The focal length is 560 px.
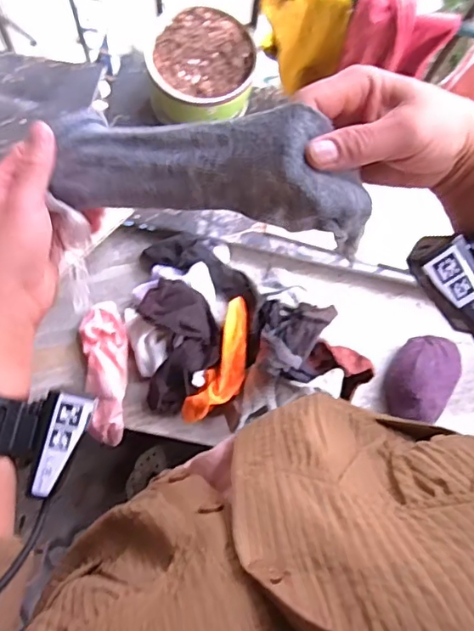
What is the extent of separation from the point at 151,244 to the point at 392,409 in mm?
359

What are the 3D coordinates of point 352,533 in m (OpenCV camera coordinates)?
(0.052, 0.099, 0.263)

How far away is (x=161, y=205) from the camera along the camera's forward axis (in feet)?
1.12

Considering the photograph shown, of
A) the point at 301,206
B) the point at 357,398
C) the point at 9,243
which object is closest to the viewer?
the point at 301,206

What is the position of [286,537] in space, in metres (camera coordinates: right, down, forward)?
(0.023, 0.105, 0.272)

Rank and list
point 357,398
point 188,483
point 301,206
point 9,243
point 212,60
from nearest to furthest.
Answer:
point 301,206, point 9,243, point 188,483, point 212,60, point 357,398

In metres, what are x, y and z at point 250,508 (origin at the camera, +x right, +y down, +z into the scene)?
(0.007, 0.100, 0.298)

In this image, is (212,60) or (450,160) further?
(212,60)

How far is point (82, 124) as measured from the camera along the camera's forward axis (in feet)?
1.22

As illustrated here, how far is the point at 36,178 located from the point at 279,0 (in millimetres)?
350

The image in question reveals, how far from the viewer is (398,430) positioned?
16.32 inches

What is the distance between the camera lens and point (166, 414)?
655mm

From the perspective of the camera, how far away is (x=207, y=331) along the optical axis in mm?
639

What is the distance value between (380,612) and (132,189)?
0.853 feet

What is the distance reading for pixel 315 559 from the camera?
0.26 meters

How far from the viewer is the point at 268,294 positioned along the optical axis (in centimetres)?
67.4

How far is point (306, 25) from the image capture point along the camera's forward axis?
1.892 feet

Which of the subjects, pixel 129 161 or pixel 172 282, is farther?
pixel 172 282

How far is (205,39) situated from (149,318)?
32.8 cm

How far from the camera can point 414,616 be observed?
0.702 ft

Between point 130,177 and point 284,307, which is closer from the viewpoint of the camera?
point 130,177

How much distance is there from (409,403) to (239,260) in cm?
26.5

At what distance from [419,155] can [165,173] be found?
14.6 centimetres
